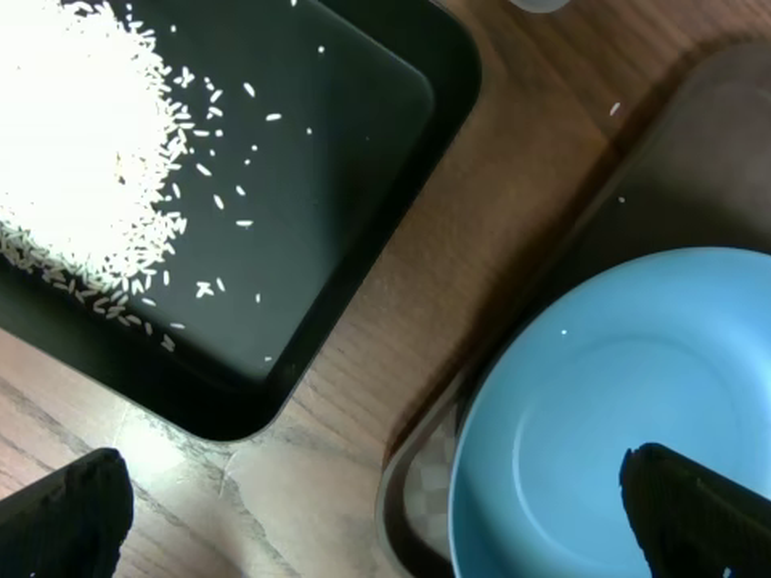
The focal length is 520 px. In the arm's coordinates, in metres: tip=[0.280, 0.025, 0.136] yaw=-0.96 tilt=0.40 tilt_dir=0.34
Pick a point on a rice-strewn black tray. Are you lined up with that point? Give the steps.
Rice-strewn black tray: pixel (381, 90)
Where the gripper would land: (336, 341)
Offset right in the image ≈ 0.019 m
Offset up in the image ≈ 0.112 m
Image right, in the arm's axes = (cos(yaw), sin(yaw)) = (cos(-0.96), sin(-0.96)) = (0.574, -0.819)
Image up, in the arm's axes = (-sin(yaw), cos(yaw)) = (0.819, 0.574)
Move = offset right × image right + offset up × image up = 0.019 × (0.574, -0.819) + 0.112 × (0.819, 0.574) = (0.103, 0.049) m
New position = tip + move = (0.280, 0.025) + (0.103, 0.049) = (0.383, 0.074) m
Distance to move = √(0.103² + 0.049²) = 0.114 m
Lined up (within 0.02 m)? 0.114 ≥ 0.02, so no
